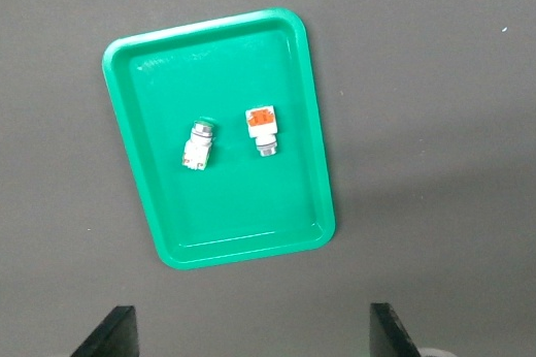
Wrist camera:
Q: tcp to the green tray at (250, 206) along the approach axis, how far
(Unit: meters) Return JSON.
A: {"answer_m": 0.430}
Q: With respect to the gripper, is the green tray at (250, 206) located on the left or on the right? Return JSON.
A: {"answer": "left"}
